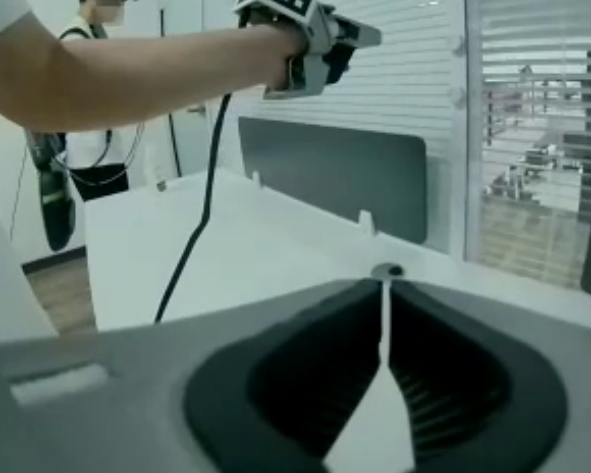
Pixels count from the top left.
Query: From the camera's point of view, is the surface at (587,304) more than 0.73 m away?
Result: no
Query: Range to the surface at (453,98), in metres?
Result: It's roughly 0.449 m from the lens.
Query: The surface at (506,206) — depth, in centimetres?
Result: About 46.3 cm.
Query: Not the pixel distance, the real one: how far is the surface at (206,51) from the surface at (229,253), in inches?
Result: Close to 21.0 in.
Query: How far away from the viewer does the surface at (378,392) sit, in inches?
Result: It's 15.2 in away.
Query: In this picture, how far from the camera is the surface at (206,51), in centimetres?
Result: Roughly 28.3 cm.
